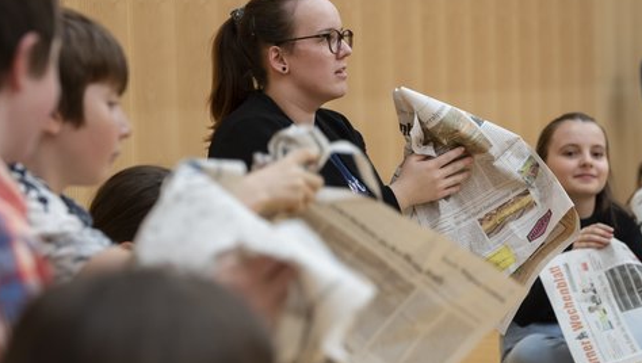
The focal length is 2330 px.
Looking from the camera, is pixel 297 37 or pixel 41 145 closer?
pixel 41 145

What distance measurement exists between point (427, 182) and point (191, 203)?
2.97 meters

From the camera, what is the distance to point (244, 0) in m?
10.2

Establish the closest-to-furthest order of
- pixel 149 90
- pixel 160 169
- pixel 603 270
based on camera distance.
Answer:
pixel 160 169 < pixel 603 270 < pixel 149 90

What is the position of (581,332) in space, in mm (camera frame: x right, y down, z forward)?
(759, 440, 6795)

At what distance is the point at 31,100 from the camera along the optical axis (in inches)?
101

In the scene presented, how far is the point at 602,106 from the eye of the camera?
1571 centimetres

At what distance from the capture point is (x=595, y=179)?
740cm

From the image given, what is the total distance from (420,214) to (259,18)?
2.25ft

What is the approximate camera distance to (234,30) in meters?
6.05

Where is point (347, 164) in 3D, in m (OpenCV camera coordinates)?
(0.06, -0.04, 5.61)

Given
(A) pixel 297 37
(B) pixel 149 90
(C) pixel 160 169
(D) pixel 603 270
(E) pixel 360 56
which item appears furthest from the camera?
(E) pixel 360 56

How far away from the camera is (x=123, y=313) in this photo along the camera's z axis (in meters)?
1.85

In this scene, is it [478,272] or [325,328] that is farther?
[478,272]

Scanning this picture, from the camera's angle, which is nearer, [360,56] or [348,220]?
[348,220]

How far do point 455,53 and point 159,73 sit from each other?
3.63 meters

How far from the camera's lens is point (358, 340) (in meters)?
3.17

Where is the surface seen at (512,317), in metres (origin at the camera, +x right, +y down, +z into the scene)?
(0.59, 0.42, 7.20)

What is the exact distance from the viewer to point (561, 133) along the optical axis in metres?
7.52

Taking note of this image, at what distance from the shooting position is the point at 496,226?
555 cm

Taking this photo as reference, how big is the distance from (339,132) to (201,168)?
318 cm

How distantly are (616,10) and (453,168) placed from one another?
1062 cm

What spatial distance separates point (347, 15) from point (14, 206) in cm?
882
